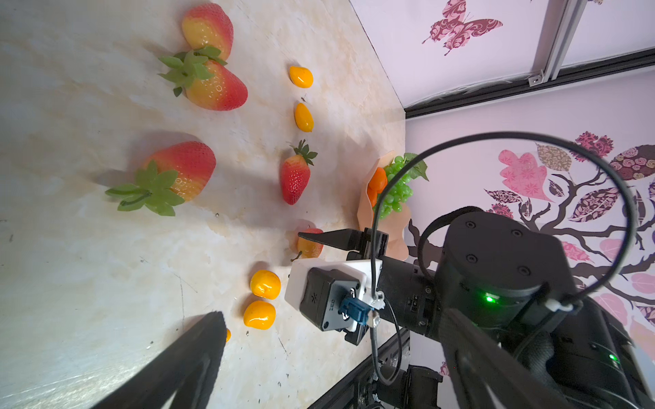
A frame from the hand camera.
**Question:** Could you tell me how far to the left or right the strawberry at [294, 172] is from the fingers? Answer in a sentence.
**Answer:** The off-center distance of the strawberry at [294, 172] from the gripper centerline is 42 mm left.

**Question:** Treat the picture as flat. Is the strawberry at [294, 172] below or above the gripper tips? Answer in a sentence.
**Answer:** The strawberry at [294, 172] appears above the gripper tips in the picture.

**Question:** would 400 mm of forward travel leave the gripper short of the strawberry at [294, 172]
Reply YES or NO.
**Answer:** NO

